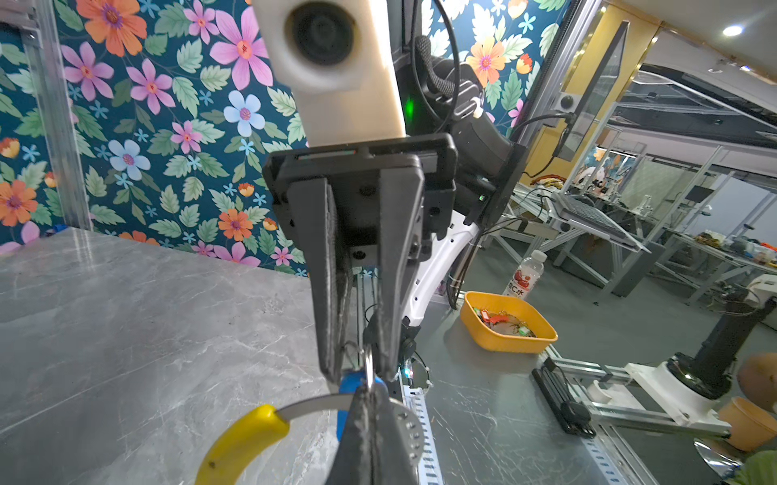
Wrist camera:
Which of the yellow bin at pixel (497, 342) and the bottle is at the front, depth-wise?
the yellow bin
Can I get the width of the yellow bin at pixel (497, 342)? (in millimeters)
259 mm
